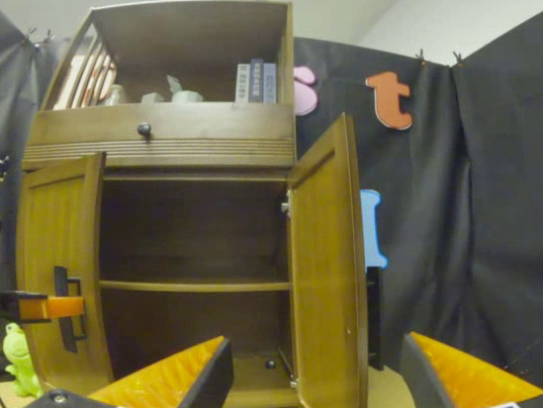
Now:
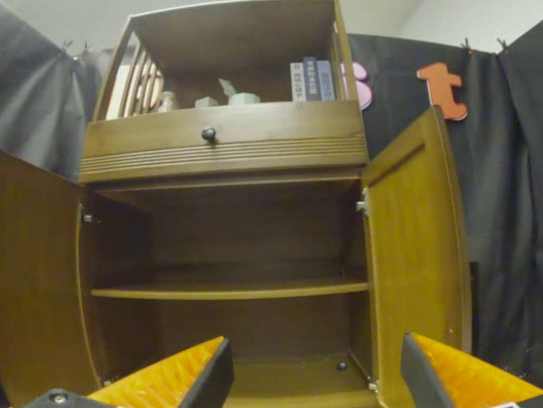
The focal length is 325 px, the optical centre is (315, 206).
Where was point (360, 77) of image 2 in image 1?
[307, 81]
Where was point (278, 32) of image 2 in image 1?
[230, 33]
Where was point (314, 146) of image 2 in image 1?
[245, 146]
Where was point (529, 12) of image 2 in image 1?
[490, 28]
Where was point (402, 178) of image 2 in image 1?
[317, 182]
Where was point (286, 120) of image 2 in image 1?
[222, 120]
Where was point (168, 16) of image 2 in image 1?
[127, 11]
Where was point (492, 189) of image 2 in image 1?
[430, 198]
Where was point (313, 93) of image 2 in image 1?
[256, 95]
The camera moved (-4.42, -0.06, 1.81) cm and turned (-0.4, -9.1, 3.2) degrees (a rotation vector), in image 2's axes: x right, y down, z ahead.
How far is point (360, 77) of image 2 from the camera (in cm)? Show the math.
Same point in image 1: (307, 81)
Lens distortion: too large to triangulate
Depth by eye ≈ 111.6 cm
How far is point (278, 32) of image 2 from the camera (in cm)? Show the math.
Same point in image 1: (230, 33)
Lens distortion: too large to triangulate
Depth by eye ≈ 87.8 cm
